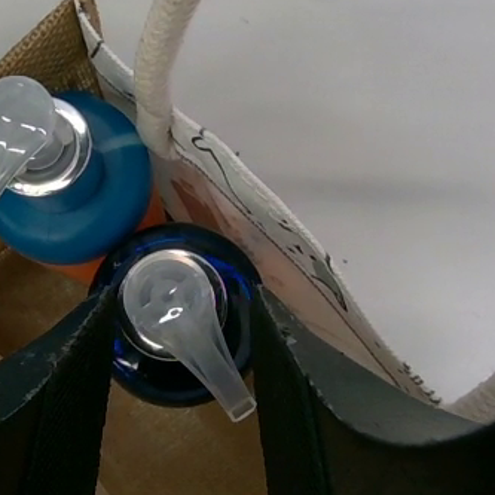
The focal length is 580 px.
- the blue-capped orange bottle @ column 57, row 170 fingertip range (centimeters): 4.8
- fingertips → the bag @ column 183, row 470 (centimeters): 16.8
